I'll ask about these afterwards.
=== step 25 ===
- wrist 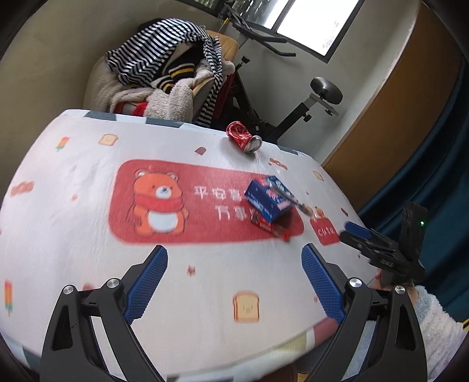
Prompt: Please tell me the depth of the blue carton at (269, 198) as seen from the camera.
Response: 12.6 inches

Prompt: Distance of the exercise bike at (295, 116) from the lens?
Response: 37.0 inches

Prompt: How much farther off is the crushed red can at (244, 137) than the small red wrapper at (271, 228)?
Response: 5.2 inches

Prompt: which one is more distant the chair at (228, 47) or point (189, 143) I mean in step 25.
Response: the chair at (228, 47)

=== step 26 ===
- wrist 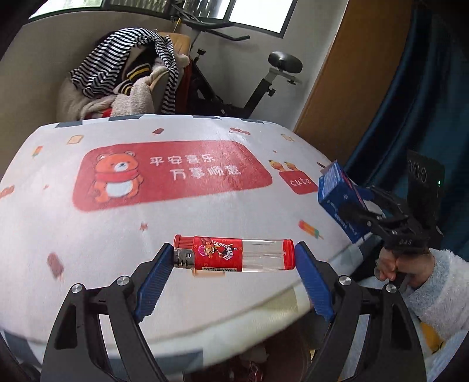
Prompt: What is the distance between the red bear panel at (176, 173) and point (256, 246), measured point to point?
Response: 9.2 inches

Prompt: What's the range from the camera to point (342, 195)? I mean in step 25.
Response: 23.5 inches

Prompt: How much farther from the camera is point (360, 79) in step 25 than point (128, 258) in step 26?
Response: 24.4 inches

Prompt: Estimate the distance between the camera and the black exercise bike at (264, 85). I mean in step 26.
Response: 35.4 inches

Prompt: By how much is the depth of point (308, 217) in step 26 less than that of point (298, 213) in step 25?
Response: 3.5 inches

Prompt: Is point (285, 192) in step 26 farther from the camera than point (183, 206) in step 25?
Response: yes

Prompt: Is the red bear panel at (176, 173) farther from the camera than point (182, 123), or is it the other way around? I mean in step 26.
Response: point (182, 123)

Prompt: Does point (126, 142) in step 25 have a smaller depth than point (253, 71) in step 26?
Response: yes

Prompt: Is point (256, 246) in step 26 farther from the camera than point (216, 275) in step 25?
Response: no

